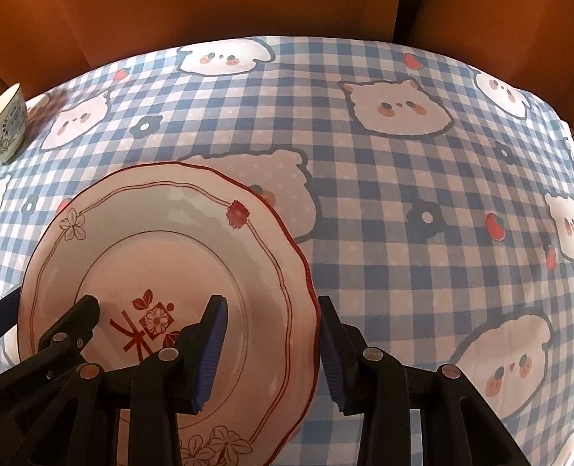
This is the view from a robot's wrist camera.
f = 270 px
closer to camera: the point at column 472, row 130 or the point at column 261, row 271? point at column 261, row 271
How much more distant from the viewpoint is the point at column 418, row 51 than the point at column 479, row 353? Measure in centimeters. 10.3
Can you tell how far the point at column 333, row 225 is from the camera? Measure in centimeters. 15.9
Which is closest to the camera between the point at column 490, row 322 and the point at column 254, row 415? point at column 254, row 415
